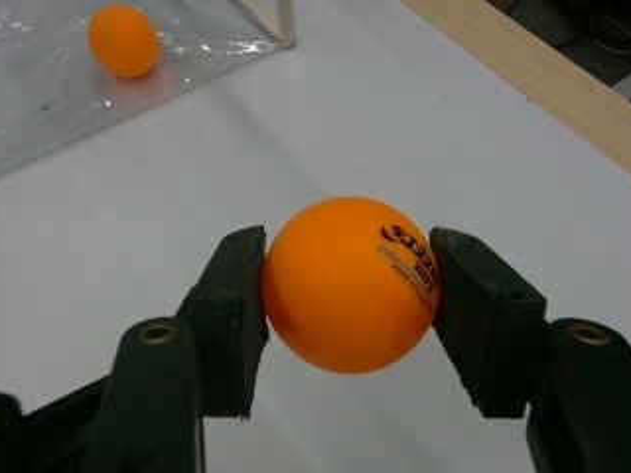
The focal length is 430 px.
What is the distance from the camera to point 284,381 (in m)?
0.192

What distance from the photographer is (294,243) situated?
7.8 cm

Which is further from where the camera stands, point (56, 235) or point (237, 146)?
point (237, 146)

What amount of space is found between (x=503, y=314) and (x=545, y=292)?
181mm

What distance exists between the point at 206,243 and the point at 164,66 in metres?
0.136

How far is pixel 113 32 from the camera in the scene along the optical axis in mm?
244

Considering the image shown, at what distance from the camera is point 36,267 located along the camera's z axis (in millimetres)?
206

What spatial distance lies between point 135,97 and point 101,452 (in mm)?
259

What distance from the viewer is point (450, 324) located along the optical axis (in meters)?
0.085

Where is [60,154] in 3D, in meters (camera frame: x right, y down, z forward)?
(-0.144, -0.046, 0.239)

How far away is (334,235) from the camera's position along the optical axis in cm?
7.4

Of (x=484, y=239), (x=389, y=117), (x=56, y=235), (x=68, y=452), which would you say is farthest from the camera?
(x=389, y=117)

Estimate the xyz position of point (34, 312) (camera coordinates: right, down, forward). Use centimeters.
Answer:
(-13.0, 3.5, 19.6)

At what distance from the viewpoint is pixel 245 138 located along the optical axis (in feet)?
0.842

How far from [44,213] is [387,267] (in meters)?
0.214

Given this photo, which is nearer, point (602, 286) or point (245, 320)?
point (245, 320)

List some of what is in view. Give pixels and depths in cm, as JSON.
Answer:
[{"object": "orange ping-pong ball", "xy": [350, 284], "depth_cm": 7.0}]

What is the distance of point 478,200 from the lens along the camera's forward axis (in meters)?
0.250
